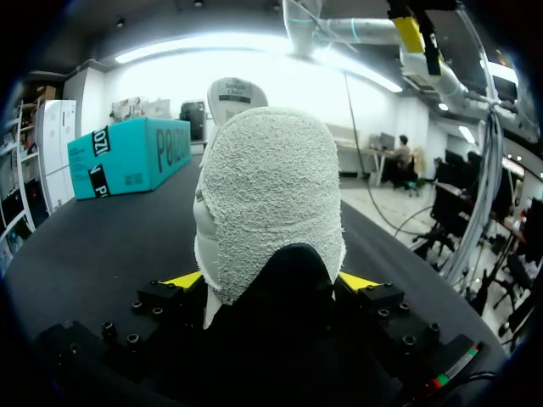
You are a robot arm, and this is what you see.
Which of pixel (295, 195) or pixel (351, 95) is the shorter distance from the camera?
pixel (295, 195)
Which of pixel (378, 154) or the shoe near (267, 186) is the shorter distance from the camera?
shoe near (267, 186)
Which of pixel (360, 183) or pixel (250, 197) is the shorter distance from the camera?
pixel (250, 197)
